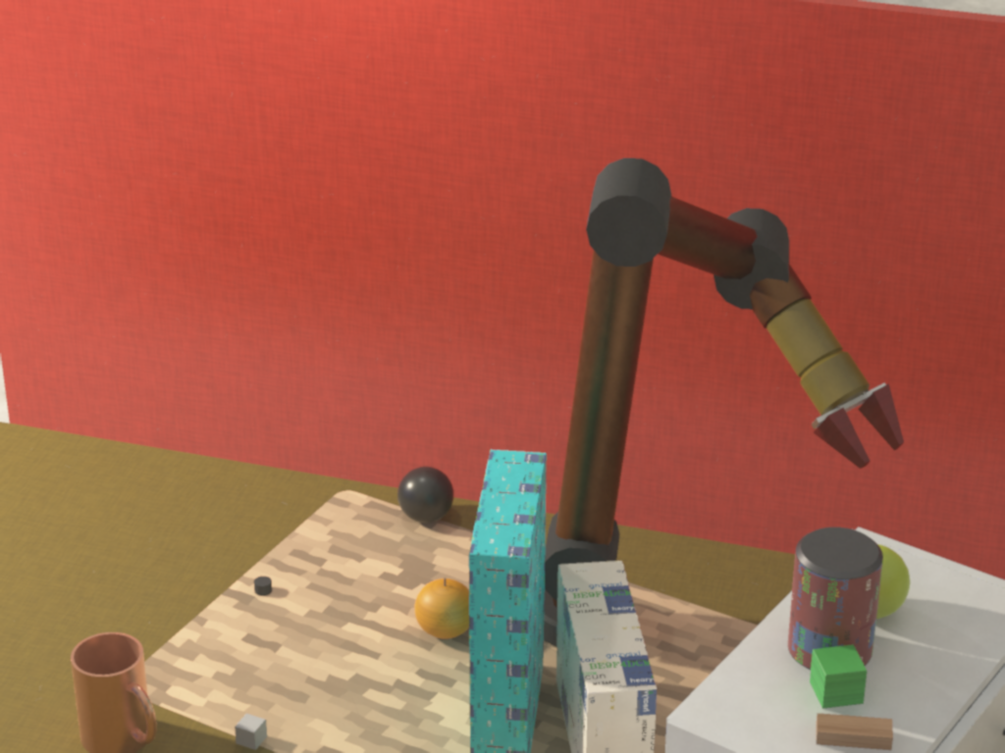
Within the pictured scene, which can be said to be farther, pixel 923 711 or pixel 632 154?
pixel 632 154

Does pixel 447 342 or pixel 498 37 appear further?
pixel 447 342

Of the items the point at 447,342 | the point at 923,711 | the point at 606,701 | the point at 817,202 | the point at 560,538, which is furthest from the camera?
the point at 447,342

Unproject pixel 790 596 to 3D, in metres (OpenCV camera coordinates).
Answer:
(0.261, 0.200, 2.034)

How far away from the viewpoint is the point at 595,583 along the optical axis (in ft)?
7.502

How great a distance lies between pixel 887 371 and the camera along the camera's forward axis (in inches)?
104.95

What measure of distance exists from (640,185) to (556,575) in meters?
0.460

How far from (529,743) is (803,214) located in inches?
28.47

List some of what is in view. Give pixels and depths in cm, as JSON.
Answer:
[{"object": "ball", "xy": [425, 494], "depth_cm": 260.5}, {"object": "cube", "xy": [250, 731], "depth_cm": 228.5}]

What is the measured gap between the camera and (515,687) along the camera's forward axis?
2.200 metres

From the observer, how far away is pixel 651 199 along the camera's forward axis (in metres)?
2.162

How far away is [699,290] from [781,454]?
0.792 ft

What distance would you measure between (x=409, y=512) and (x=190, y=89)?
23.35 inches

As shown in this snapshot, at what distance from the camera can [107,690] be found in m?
2.240

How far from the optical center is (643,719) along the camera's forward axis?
7.086 ft

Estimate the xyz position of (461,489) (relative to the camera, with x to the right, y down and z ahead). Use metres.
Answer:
(-0.053, 0.148, 2.933)

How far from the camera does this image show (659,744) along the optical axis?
230.5 centimetres

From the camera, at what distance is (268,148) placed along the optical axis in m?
2.756
